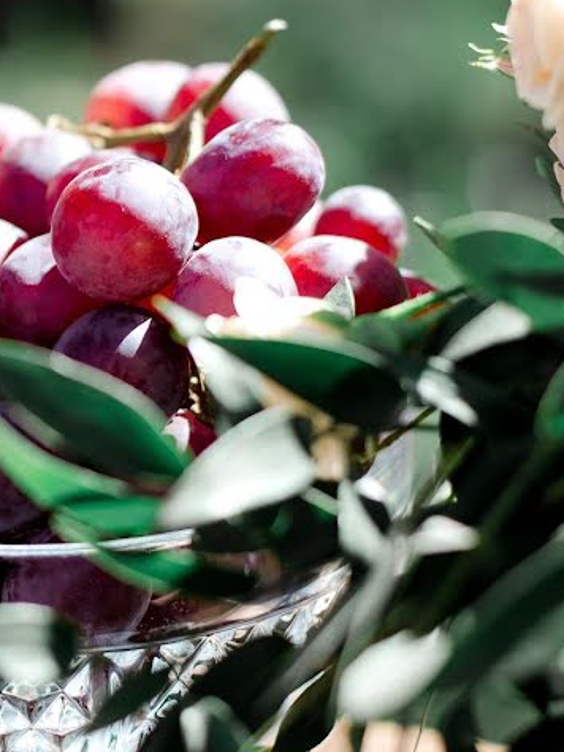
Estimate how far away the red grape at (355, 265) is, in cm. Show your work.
Edge pixels: (284, 254), (408, 296)
Physical size ≈ 2.4 cm
Size in the image = √((408 - 284)² + (296 - 254)²) = 131 px
Focal length ≈ 3650 px
Depth = focal length · physical size / size in the image = 3650 · 2.4 / 131 = 66.9 cm
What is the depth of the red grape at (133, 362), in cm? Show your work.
Edge pixels: (66, 328), (187, 398)
Physical size ≈ 2.4 cm
Size in the image = √((187 - 66)² + (398 - 328)²) = 140 px
Depth = focal length · physical size / size in the image = 3650 · 2.4 / 140 = 62.6 cm
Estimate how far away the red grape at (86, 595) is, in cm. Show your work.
Edge pixels: (14, 566), (137, 628)
Physical size ≈ 2.3 cm
Size in the image = √((137 - 14)² + (628 - 566)²) = 138 px
Depth = focal length · physical size / size in the image = 3650 · 2.3 / 138 = 60.8 cm
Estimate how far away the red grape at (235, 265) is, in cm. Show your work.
Edge pixels: (171, 299), (284, 261)
Physical size ≈ 2.1 cm
Size in the image = √((284 - 171)² + (299 - 261)²) = 119 px
Depth = focal length · physical size / size in the image = 3650 · 2.1 / 119 = 64.4 cm
